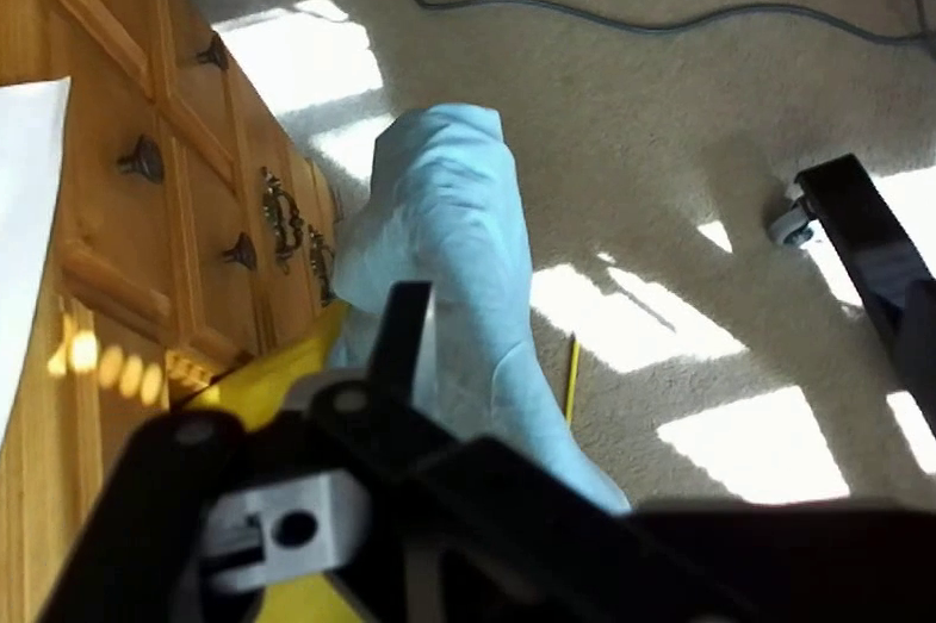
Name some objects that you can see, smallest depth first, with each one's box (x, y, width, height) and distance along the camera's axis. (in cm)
light blue cloth: [328, 105, 302, 408], 33.2 cm
yellow bag: [188, 301, 172, 322], 59.3 cm

